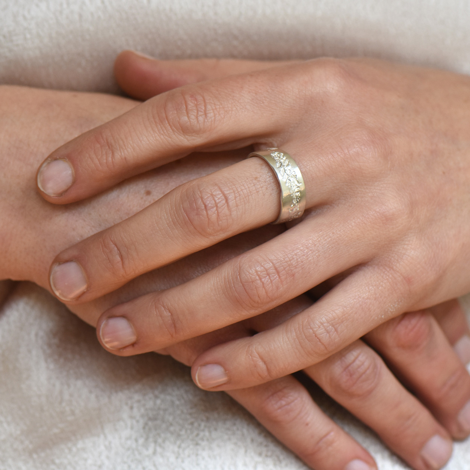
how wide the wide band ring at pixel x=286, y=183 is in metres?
0.006 m
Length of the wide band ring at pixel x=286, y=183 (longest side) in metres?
0.020 m
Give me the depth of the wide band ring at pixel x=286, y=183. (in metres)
0.189 m
